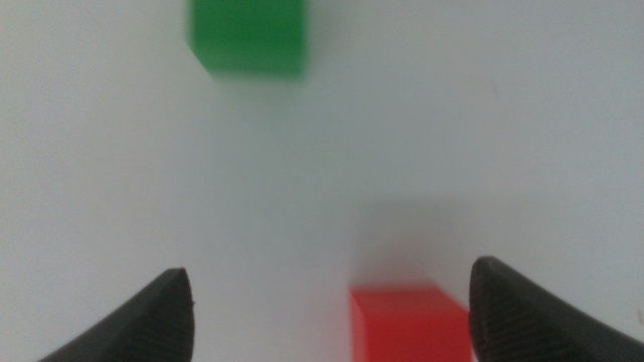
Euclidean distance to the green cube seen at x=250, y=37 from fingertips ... 0.127 m
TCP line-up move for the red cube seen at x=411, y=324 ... 0.030 m to the right and 0.040 m down
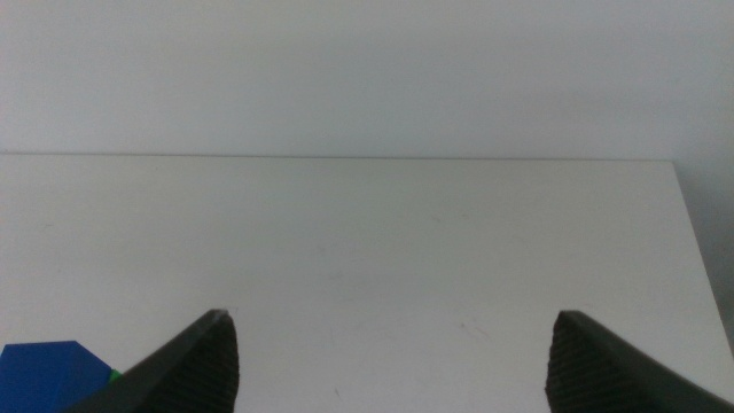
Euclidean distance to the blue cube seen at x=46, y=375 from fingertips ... 0.319 m
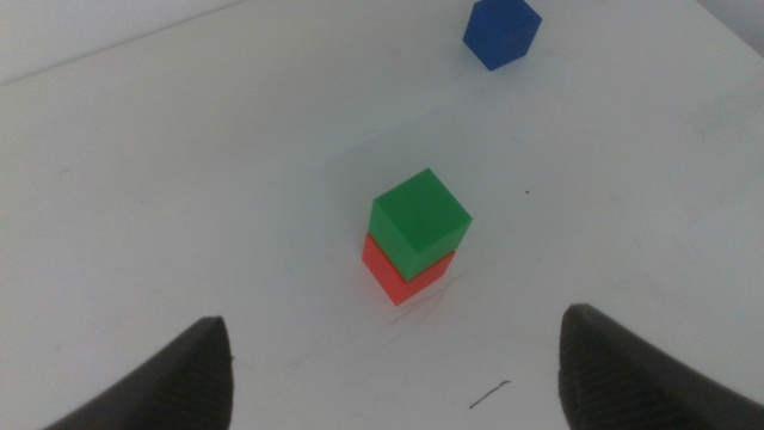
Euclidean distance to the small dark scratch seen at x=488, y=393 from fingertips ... 0.311 m
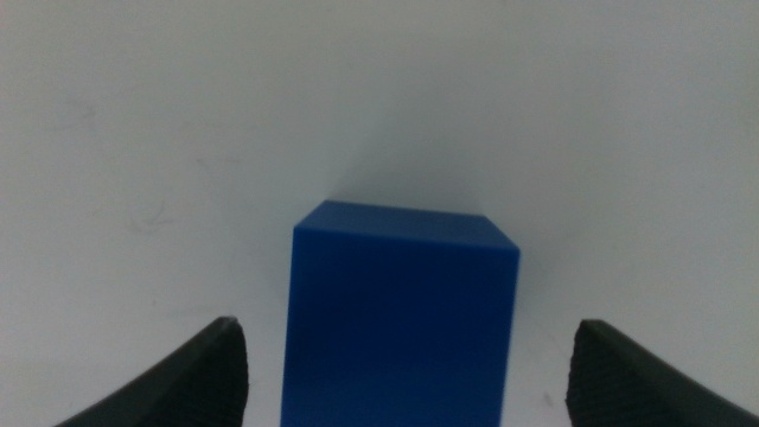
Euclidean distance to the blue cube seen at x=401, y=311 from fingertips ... 0.020 m
